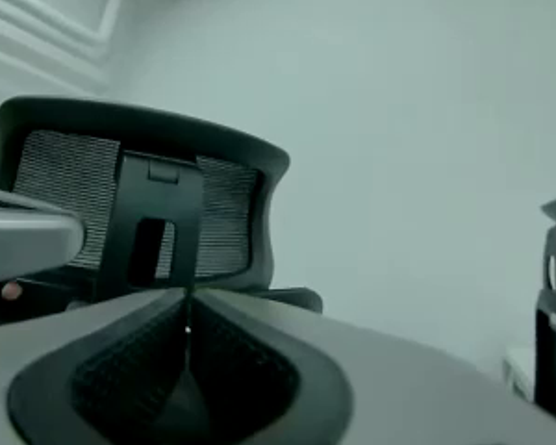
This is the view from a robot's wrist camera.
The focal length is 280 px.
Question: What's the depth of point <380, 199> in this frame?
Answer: approximately 115.2 centimetres

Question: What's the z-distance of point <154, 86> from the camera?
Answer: approximately 165.3 centimetres

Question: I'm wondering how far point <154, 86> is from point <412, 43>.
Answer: approximately 158.1 centimetres

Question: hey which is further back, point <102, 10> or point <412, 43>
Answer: point <102, 10>

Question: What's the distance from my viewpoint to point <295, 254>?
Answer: approximately 127.2 centimetres

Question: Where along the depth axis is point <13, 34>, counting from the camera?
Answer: approximately 87.3 centimetres

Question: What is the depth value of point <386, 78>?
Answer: approximately 113.9 centimetres

